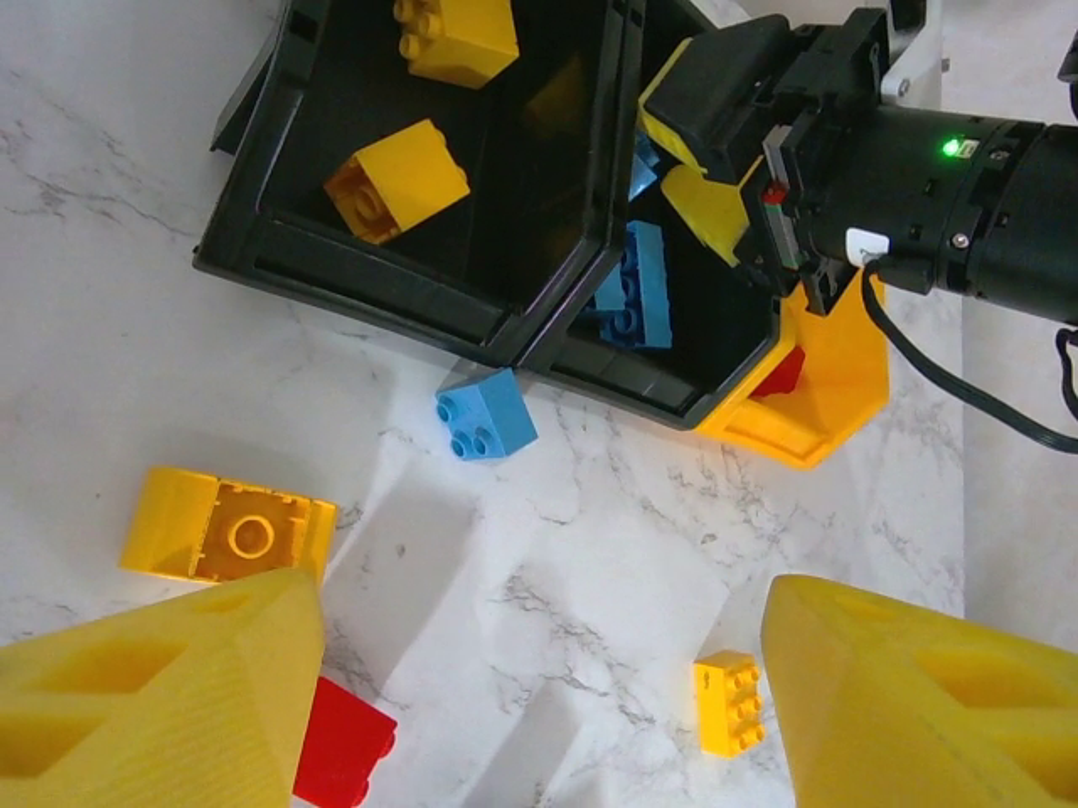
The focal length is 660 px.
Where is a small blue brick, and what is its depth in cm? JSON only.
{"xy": [485, 414], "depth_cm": 26.0}
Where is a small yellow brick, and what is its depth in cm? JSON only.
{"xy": [728, 702], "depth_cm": 35.4}
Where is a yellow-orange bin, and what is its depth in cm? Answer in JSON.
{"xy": [826, 396], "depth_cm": 41.6}
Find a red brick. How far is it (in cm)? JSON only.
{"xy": [346, 749], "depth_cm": 20.8}
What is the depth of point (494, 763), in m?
0.28
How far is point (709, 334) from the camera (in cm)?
34.3
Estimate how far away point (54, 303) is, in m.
0.20
